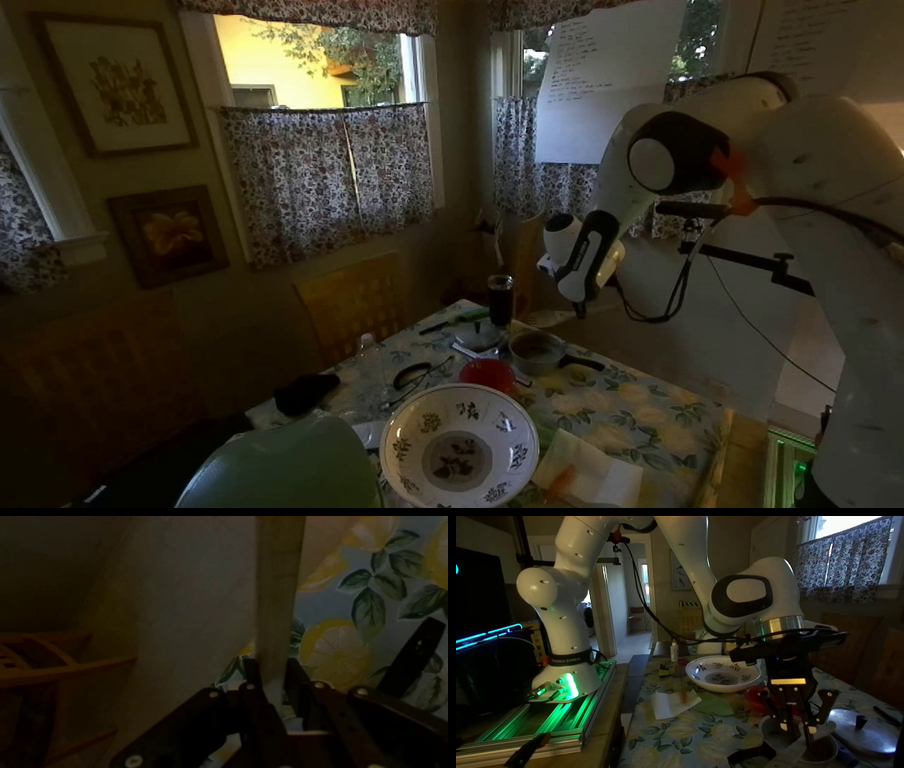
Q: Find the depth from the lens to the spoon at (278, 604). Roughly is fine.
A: 0.13 m.
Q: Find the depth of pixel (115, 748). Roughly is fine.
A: 1.41 m.
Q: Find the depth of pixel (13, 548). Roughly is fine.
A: 1.01 m.
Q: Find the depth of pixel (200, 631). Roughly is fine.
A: 1.20 m.
